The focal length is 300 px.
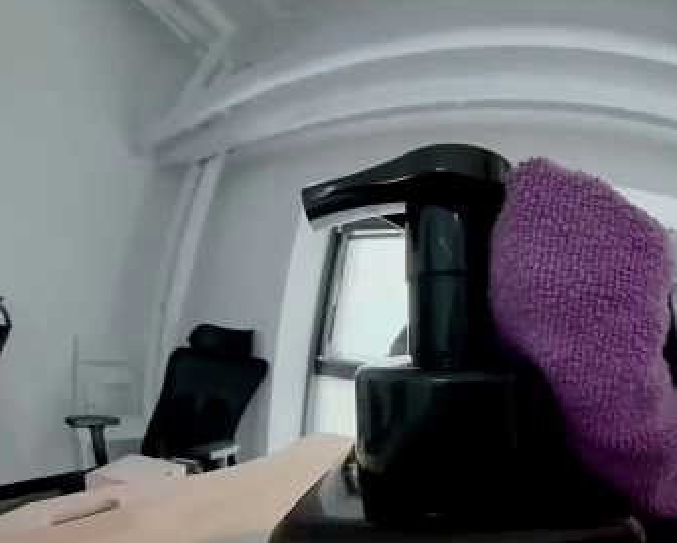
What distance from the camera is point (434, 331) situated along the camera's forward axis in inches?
3.50

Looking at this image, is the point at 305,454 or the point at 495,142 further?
the point at 495,142

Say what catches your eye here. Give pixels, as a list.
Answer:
- soap dispenser (457, 456)
- purple cloth (598, 335)

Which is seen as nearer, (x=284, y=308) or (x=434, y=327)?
(x=434, y=327)

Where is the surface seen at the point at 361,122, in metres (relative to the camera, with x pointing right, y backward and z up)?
(0.080, -1.529, 0.720)

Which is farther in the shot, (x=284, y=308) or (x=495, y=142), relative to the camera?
(x=284, y=308)

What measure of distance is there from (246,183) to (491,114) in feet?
4.558

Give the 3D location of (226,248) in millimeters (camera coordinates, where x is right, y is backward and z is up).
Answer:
(-652, -1913, 148)

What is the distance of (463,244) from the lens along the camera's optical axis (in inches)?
3.64

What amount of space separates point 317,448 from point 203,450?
38.6 centimetres

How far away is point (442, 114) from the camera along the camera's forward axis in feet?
4.260

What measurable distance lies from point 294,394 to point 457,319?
1623mm

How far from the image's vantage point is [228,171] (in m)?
2.096

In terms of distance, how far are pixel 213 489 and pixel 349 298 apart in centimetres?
134.4

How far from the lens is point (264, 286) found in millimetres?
1655

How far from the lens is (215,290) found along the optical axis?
1871 millimetres

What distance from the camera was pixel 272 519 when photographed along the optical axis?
379mm

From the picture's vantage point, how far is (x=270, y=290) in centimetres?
162.4
